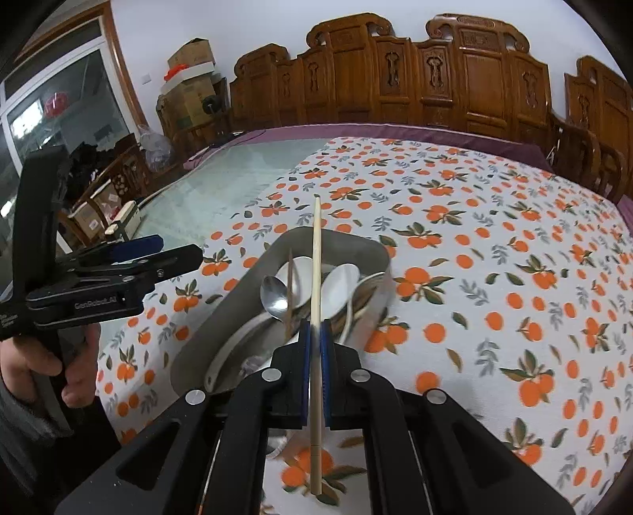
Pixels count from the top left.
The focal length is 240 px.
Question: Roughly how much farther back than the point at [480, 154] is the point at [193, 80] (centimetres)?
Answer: 86.9

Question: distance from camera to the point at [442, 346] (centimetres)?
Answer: 18.8

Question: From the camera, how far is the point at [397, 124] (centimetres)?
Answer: 101.2

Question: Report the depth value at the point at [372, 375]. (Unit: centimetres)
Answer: 7.8

